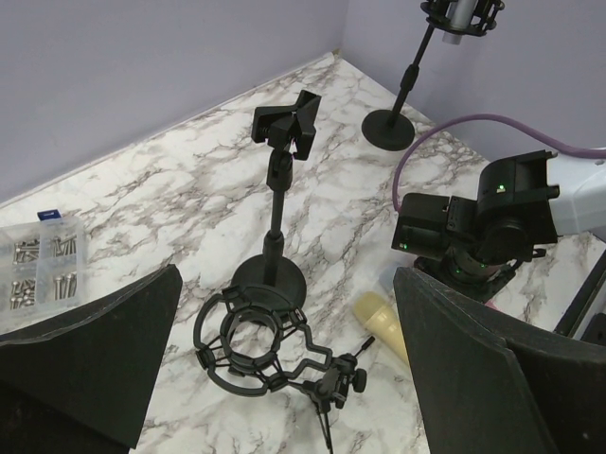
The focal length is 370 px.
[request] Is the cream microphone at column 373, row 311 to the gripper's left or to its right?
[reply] Right
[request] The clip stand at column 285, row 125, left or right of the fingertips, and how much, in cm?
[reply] Left by 0.9 centimetres
